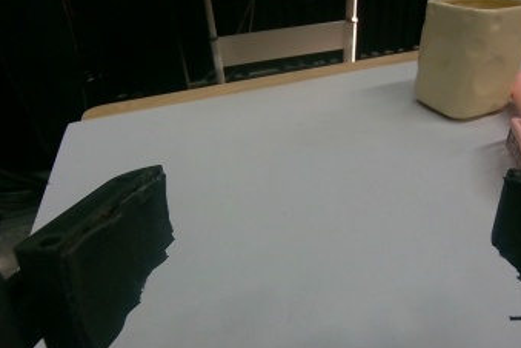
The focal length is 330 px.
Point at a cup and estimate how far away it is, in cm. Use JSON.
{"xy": [480, 25], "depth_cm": 29.6}
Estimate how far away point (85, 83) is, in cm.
122.1
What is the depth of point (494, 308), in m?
0.179
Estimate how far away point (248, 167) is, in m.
0.296
